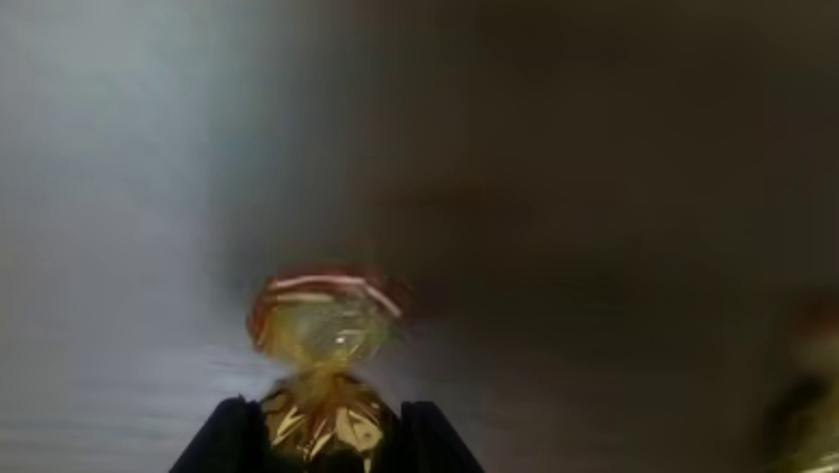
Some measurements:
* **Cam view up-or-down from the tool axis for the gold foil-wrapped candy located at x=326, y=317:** Up
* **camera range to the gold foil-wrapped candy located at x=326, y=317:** 3.5 inches
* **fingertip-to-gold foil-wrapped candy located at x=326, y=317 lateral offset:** Left 0.1 inches
